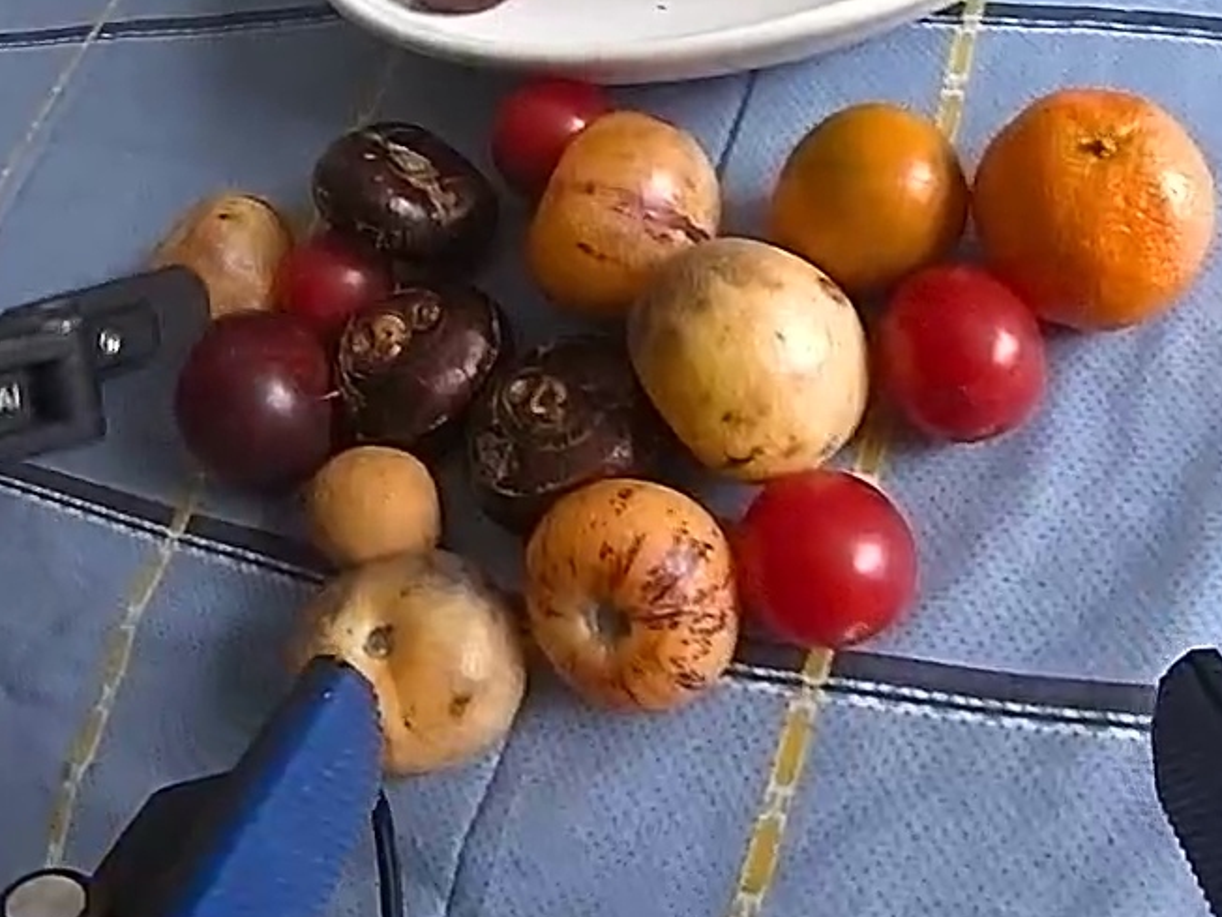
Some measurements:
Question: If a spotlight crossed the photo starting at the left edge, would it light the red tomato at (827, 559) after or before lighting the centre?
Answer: after

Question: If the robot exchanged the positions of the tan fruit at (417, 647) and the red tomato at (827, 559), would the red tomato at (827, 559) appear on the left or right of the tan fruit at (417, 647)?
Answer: left

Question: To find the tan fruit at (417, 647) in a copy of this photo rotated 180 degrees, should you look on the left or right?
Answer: right

